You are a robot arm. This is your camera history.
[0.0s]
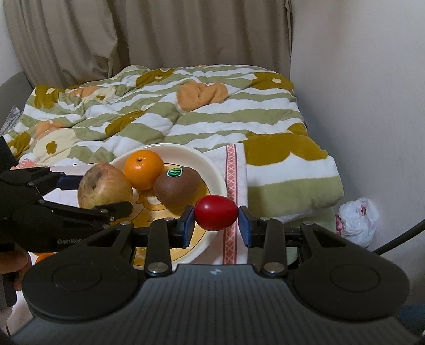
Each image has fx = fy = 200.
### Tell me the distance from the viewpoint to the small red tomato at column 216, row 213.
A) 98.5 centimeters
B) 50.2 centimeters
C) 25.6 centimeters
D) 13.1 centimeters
D

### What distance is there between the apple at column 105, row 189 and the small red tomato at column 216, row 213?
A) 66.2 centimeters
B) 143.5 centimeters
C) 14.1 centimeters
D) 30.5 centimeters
C

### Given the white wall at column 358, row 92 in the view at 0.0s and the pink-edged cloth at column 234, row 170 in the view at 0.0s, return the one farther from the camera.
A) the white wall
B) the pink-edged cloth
A

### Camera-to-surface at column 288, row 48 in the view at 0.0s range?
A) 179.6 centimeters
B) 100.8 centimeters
B

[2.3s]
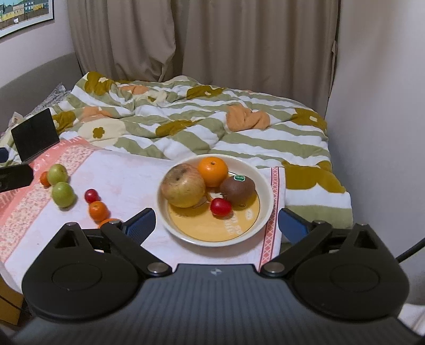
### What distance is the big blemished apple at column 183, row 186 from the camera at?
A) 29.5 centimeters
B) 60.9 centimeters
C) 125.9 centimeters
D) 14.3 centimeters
A

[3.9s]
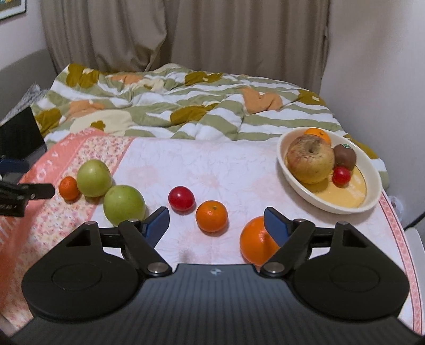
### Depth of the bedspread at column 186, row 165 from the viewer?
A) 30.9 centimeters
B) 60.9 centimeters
A

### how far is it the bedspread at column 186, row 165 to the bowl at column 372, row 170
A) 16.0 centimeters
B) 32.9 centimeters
B

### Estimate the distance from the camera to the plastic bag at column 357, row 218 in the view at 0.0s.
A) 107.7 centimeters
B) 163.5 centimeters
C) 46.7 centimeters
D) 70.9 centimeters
C

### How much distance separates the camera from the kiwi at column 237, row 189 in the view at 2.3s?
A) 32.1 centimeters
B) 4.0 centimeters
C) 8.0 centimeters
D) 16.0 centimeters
A

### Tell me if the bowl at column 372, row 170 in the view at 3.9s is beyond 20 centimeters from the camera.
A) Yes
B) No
A

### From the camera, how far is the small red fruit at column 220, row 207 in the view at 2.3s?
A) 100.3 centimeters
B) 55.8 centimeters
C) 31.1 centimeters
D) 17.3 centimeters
C

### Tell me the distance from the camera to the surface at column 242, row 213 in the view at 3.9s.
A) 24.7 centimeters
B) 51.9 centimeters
A

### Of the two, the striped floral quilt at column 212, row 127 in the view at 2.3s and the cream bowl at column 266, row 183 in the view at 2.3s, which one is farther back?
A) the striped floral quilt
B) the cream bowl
A

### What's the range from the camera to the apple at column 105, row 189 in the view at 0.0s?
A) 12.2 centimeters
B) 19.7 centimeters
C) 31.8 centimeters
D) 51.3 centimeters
B

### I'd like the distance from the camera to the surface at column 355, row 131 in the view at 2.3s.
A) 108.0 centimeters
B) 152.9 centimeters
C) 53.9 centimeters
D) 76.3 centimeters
D

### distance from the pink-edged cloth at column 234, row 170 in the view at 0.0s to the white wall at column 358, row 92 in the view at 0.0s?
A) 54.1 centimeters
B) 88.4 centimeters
A

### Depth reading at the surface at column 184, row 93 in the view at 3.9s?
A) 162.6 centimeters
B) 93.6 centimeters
B

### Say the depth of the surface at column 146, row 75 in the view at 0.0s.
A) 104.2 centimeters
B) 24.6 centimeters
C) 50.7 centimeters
A

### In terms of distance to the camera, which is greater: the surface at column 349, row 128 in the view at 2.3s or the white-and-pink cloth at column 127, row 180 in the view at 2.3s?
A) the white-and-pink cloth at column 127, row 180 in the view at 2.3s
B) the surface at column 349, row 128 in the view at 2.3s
B

